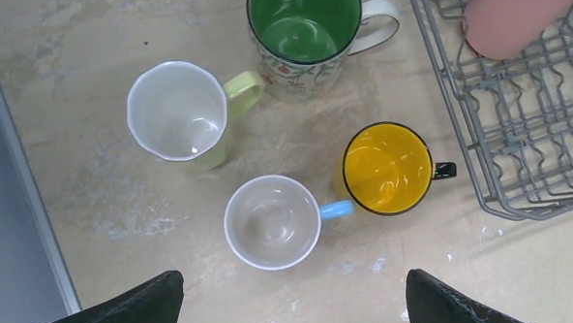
(1) Moving 17 inches along the pointing direction, do the gripper's fingertips overshoot the yellow mug at (385,169)? Yes or no?
Solution: yes
(2) Does a leftward translation of the gripper move it away from the yellow mug at (385,169)? Yes or no?
Solution: yes
(3) Is the yellow mug at (385,169) to the left or right of the light blue mug at (274,217) in the image?
Solution: right
